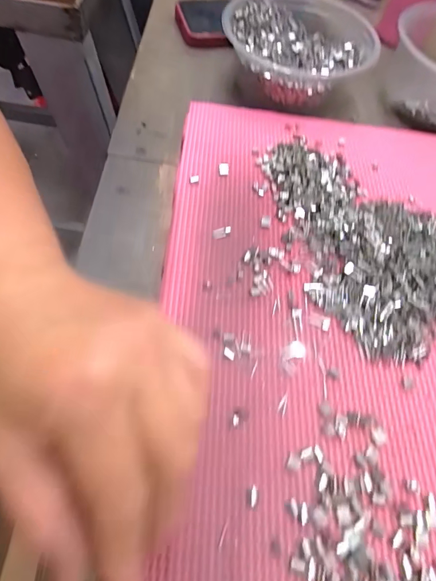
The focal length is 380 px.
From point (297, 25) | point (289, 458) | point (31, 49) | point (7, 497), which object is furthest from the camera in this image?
point (31, 49)

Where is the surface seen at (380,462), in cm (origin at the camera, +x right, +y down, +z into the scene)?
(8.2, 8.6, 21.9)

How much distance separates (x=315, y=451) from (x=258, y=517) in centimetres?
4.2

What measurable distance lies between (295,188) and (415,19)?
0.817ft

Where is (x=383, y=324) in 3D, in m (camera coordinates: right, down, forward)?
(0.100, 0.018, 0.249)

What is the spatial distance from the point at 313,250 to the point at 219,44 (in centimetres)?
26.9

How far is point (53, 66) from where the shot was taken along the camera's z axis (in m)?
0.546

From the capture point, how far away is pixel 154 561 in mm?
186

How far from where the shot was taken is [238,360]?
0.228 meters

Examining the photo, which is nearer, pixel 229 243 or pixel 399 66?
pixel 229 243

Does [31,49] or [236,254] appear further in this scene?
[31,49]

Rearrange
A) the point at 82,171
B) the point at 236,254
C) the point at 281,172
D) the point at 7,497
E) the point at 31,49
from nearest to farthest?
the point at 7,497 < the point at 236,254 < the point at 281,172 < the point at 31,49 < the point at 82,171

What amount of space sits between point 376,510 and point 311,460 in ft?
0.116

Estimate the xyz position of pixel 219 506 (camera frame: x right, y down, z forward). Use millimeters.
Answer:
(0, 100, 197)

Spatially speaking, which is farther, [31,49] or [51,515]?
[31,49]

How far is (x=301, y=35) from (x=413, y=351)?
312mm

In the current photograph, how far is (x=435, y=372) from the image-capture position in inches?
9.70

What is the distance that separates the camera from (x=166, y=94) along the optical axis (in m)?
0.343

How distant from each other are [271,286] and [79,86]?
1.742ft

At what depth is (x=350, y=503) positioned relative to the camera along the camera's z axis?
209 millimetres

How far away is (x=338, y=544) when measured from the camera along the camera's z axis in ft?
0.655

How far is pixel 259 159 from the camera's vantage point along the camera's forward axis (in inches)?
11.59

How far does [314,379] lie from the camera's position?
23.3 centimetres
